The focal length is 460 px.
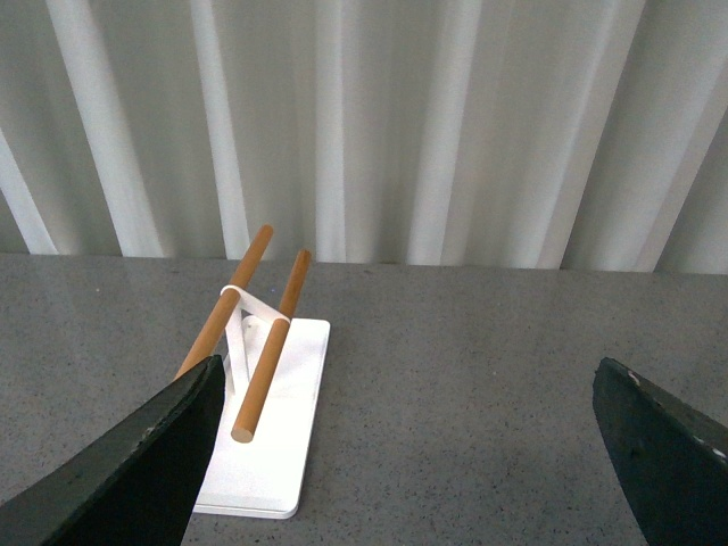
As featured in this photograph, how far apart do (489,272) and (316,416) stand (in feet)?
1.245

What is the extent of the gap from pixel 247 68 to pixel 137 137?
177 millimetres

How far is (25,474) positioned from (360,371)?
0.315m

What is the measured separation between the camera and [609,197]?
2.255ft

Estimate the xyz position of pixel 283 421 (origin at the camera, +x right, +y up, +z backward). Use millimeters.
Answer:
(-77, -137, -438)

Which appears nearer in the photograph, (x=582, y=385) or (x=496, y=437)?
(x=496, y=437)

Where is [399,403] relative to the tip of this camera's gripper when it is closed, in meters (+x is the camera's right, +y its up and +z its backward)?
(0.028, -0.105, -0.365)

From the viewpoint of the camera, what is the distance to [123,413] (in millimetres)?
439

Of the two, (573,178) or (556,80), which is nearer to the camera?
(556,80)

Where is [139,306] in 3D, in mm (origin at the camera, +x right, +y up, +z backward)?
(-292, -35, -588)

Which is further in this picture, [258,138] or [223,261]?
[223,261]

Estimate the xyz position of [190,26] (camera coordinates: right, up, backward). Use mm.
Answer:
(-207, 303, -538)

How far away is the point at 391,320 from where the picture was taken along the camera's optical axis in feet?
1.927

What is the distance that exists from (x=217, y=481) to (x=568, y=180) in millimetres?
576

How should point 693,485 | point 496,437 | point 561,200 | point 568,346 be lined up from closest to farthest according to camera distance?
1. point 693,485
2. point 496,437
3. point 568,346
4. point 561,200

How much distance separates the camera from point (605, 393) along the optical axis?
0.318ft

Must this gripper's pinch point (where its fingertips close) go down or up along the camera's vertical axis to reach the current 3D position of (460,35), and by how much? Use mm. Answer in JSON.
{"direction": "up", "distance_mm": 305}

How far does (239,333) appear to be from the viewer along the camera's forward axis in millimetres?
407

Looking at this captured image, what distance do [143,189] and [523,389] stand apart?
55.5cm

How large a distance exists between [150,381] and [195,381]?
1.454ft

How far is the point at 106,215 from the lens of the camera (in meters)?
0.687

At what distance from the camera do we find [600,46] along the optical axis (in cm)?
53.3

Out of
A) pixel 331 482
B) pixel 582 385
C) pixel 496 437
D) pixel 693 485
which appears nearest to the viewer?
pixel 693 485

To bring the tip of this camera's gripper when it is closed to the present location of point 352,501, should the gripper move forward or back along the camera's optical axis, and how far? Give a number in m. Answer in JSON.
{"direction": "forward", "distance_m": 0.270}

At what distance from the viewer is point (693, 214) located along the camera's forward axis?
70.4 centimetres

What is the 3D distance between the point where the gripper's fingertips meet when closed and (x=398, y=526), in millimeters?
306

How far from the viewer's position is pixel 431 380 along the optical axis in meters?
0.496
